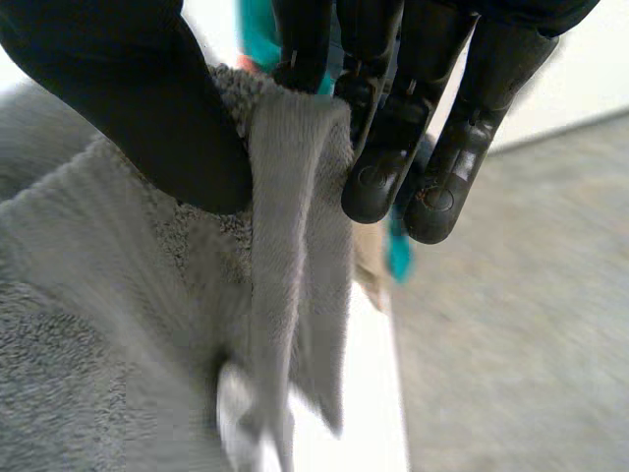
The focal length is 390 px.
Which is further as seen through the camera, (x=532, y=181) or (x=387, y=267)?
(x=532, y=181)

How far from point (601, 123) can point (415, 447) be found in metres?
0.732

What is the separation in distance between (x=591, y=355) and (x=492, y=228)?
0.274 meters

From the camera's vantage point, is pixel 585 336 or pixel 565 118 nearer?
pixel 585 336

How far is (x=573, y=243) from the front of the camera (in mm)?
668

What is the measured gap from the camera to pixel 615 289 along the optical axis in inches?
23.56

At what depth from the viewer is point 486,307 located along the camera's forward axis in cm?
67.1

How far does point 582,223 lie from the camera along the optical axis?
0.683 m

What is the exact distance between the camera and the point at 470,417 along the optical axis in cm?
58.7

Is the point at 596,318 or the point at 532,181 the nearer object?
the point at 596,318

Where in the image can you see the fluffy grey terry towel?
(89,325)

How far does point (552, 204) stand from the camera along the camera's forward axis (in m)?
0.729

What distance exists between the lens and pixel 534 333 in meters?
0.614

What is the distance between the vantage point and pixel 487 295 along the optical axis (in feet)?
2.244

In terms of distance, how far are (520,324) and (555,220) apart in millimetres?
215

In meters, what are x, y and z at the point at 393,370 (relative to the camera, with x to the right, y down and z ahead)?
(0.141, 0.235, 0.660)

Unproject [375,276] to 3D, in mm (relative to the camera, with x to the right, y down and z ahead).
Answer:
(91, 62, 545)

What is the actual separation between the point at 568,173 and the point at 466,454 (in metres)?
0.554
